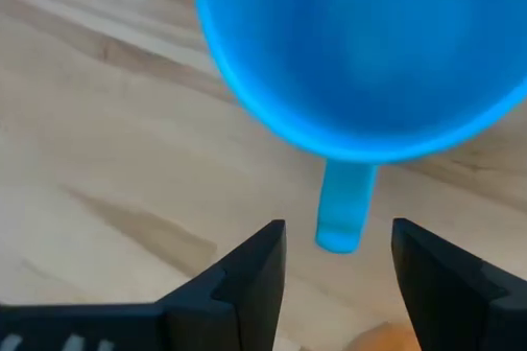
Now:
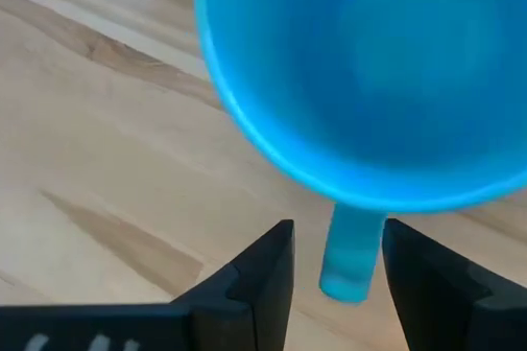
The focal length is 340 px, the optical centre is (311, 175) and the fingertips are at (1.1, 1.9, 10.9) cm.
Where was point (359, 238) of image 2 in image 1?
[350, 192]
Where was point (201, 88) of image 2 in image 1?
[209, 82]
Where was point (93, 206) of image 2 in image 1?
[110, 197]
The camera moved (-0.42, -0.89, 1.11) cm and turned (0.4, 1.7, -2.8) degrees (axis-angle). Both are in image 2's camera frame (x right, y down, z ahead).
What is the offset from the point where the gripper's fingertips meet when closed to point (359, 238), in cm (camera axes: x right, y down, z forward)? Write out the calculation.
Same point in image 1: (350, 192)
Lens distortion: small
Without the rotation = (350, 192) rotated by (-0.4, -1.7, 2.8) degrees = (339, 196)
Parallax in y = 196 - 238 = -42 px
Pixels from centre = 196 - 175 = 21 px
Depth = (focal length · move down - pixels from centre · move ahead) / parallax = (340 · (-0.89) - 21 · 1.11) / (-42) = (-302.6 - 23.31) / (-42) = -325.91 / (-42) = 7.8 cm
Right of the camera = (x - centre x) · depth / focal length = (359 - 311) · 7.8 / 340 = 1.1 cm
Down from the camera = (y - centre y) · depth / focal length = (238 - 175) · 7.8 / 340 = 1.4 cm
From the fingertips = (right, down, depth) - fingertips = (1.1, 1.4, 7.8) - (1.1, 1.9, 10.9) = (0.0, -0.5, -3.1) cm
Would closing now pinch that exact spot? maybe
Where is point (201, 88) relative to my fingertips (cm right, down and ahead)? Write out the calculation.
Same point in image 1: (209, 82)
Lens distortion: small
Without the rotation = (209, 82) rotated by (-0.4, -1.7, 2.8) degrees = (203, 79)
Parallax in y = 79 - 88 = -9 px, too small to triangulate
Depth by eye ≈ 17.4 cm
Right of the camera = (x - centre x) · depth / focal length = (201 - 311) · 17.4 / 340 = -5.6 cm
Down from the camera = (y - centre y) · depth / focal length = (88 - 175) · 17.4 / 340 = -4.5 cm
From the fingertips = (right, down, depth) - fingertips = (-5.6, -4.5, 17.4) - (1.1, 1.9, 10.9) = (-6.7, -6.4, 6.5) cm
Would closing now pinch that exact spot? no
